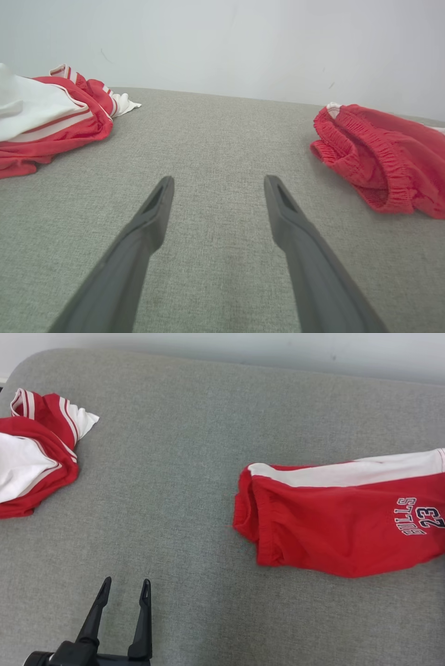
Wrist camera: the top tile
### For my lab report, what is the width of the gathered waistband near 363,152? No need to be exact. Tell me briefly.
Approximately 2 inches.

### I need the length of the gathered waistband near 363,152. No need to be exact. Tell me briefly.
Somewhere around 5 inches.

